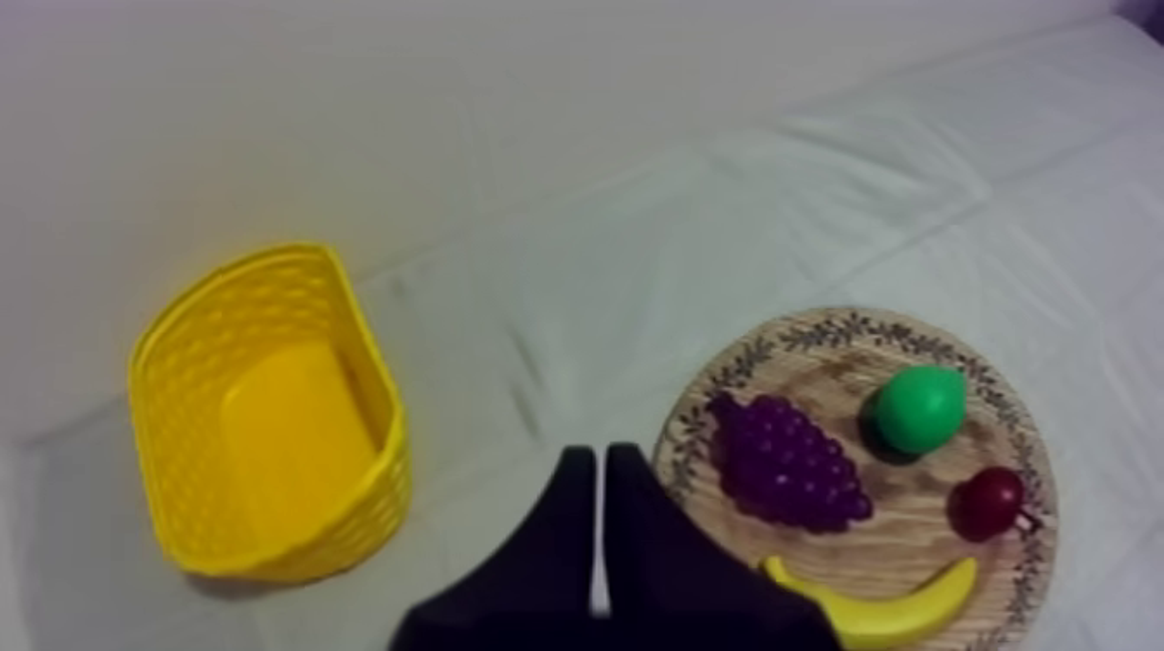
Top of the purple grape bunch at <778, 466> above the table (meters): 0.049
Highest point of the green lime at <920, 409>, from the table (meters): 0.062
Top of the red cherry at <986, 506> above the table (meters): 0.047
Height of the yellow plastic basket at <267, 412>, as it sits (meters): 0.114
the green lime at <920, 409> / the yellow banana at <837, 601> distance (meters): 0.146
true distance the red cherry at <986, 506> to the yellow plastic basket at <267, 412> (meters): 0.563
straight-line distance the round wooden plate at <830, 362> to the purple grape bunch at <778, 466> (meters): 0.121
